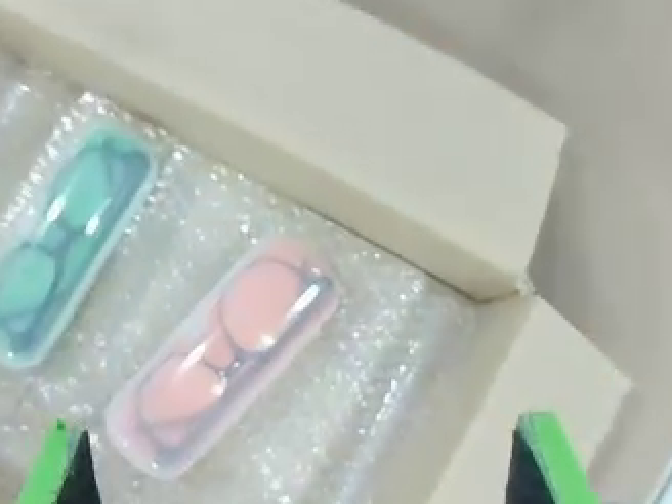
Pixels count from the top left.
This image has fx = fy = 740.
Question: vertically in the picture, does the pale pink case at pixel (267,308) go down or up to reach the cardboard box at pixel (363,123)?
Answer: Up

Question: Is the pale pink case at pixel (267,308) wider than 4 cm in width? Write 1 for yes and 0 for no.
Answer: 1

